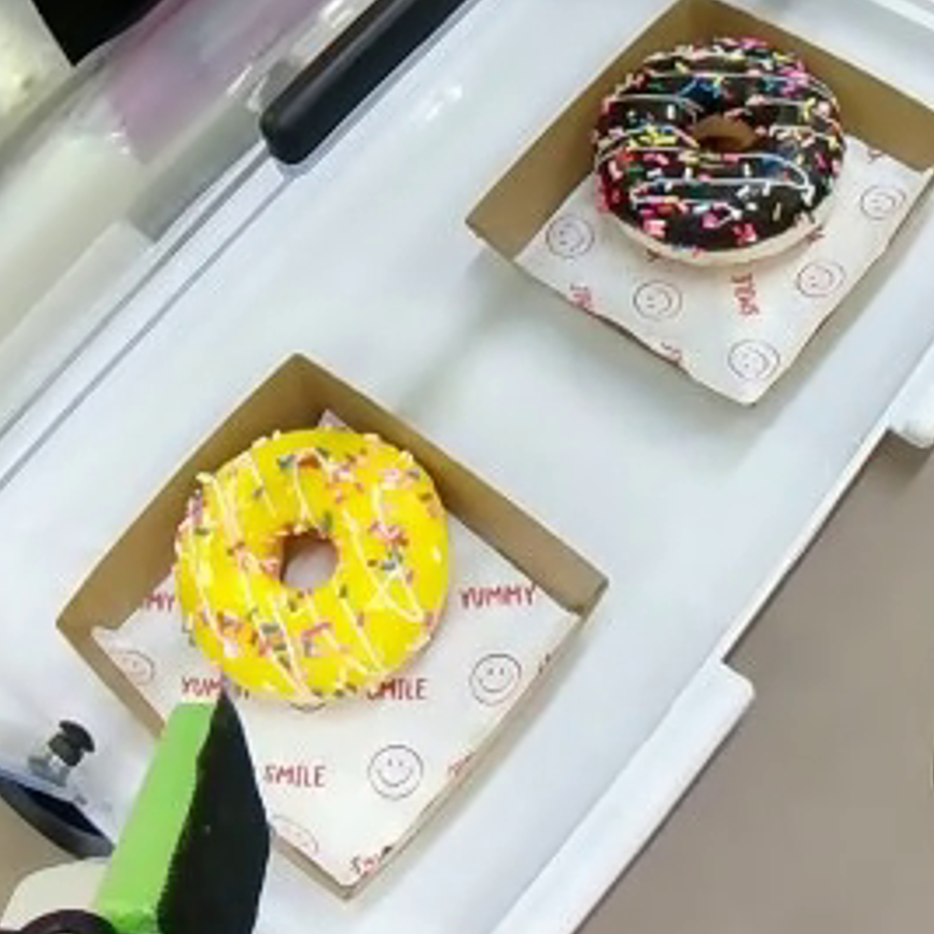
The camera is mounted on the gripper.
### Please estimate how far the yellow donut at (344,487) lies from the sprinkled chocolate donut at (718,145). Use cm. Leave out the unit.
18.1

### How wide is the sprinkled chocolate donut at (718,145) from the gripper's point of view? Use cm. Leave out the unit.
9.1

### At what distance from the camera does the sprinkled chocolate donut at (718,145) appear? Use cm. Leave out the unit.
45.6

